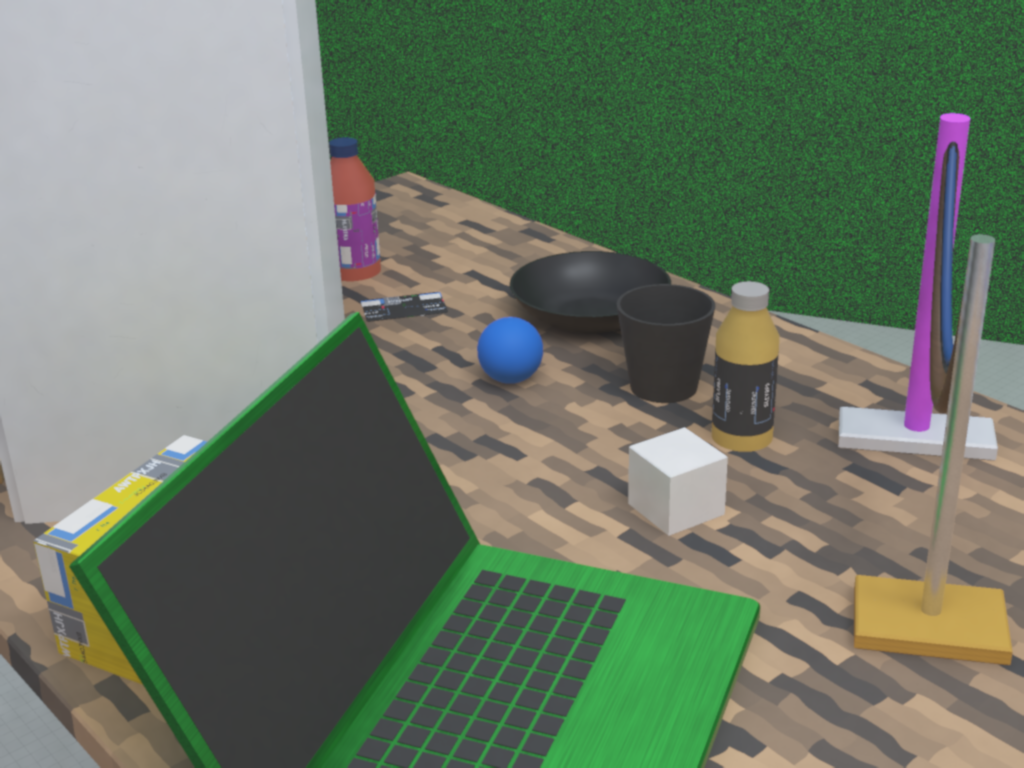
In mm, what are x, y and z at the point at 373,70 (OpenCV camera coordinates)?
(-364, -824, 3680)

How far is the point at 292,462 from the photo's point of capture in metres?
0.91

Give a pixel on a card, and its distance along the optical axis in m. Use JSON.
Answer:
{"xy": [403, 306], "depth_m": 1.477}

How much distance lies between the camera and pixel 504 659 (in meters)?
0.94

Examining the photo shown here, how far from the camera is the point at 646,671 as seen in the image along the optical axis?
3.047ft

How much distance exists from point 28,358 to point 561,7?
2559 millimetres

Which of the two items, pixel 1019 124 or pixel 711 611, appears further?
pixel 1019 124

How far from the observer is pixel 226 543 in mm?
837

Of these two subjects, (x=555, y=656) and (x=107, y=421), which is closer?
(x=555, y=656)

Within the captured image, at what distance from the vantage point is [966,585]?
102.2cm

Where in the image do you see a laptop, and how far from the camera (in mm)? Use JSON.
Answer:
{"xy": [390, 605], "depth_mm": 955}

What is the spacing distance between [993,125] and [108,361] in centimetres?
256.7

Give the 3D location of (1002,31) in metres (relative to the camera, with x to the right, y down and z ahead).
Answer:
(1.071, -0.769, 3.055)

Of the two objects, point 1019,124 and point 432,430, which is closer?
point 432,430

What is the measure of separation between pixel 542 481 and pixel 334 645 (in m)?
0.31

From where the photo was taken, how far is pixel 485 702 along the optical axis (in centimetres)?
90.5

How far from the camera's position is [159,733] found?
906 mm

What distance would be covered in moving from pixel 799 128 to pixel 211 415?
8.153 ft

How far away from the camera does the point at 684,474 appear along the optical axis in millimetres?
1069
